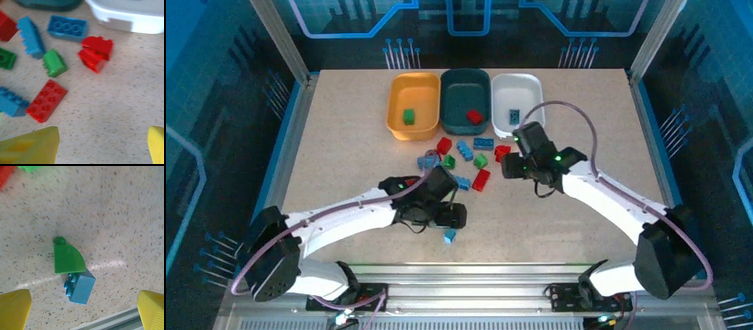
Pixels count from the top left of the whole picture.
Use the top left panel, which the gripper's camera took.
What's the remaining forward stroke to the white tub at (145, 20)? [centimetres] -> I'd say 13.3 centimetres.
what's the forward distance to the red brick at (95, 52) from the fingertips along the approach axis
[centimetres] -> The red brick at (95, 52) is 13.5 centimetres ahead.
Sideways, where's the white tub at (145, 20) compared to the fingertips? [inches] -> That's 2.3 inches to the right.
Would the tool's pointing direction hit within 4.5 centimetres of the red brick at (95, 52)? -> yes
